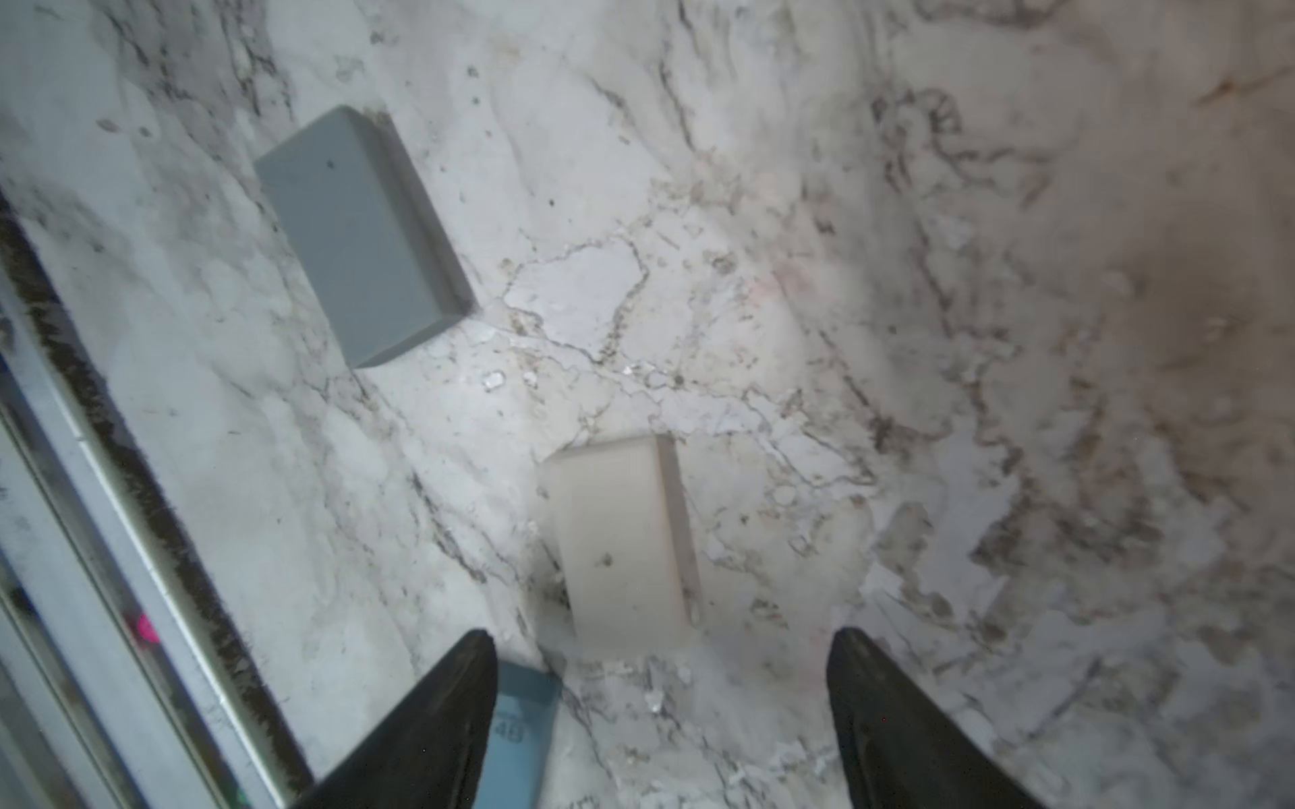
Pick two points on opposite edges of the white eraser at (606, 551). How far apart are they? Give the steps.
Real span: about 2.9 cm
Endpoints: (561, 559), (687, 537)
Span in the image = sqrt((687 - 561)^2 + (559 - 537)^2) = 128 px
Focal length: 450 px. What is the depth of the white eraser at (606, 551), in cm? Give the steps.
Depth = focal length * real span / span in the image = 450 * 2.9 / 128 = 10.2 cm
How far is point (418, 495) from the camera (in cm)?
11.2
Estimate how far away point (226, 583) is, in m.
0.120
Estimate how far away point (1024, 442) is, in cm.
9.7
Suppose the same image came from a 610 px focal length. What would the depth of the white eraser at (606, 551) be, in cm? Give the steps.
Depth = focal length * real span / span in the image = 610 * 2.9 / 128 = 13.8 cm
